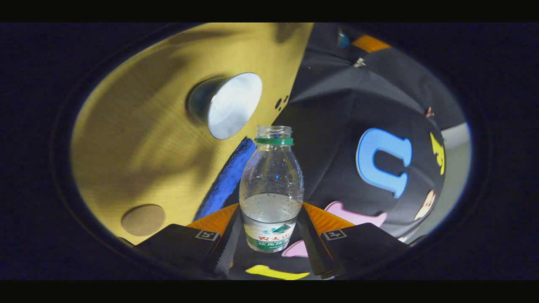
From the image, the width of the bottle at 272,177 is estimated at 0.057 m.
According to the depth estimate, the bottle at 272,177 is 0.110 m from the camera.
